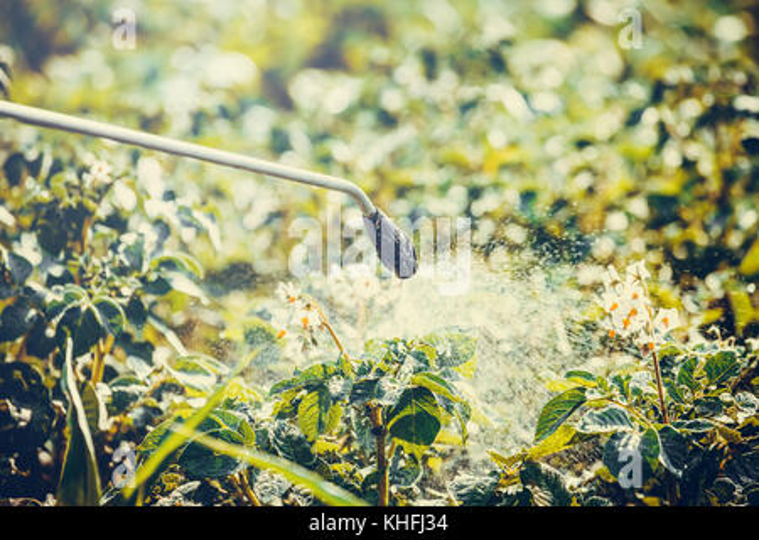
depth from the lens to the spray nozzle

56.2 centimetres

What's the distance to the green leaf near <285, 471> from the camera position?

41.2 centimetres

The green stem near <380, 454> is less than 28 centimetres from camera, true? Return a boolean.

false

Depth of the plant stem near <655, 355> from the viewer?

51.0 centimetres

